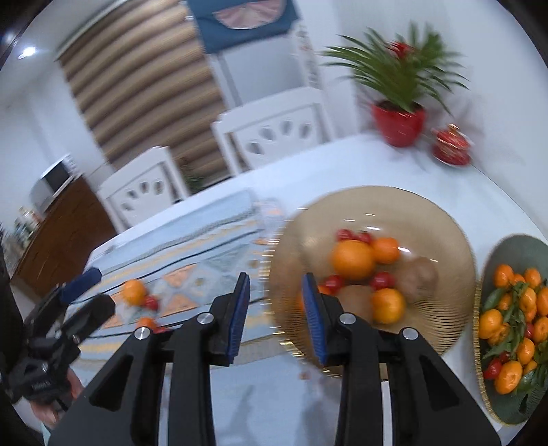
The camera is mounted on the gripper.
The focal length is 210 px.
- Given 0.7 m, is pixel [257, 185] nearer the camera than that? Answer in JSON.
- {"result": true}
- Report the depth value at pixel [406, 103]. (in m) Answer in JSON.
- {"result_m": 0.386}
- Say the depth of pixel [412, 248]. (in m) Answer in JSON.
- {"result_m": 0.267}
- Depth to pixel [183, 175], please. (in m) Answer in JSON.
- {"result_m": 1.686}
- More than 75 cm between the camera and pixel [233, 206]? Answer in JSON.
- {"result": false}
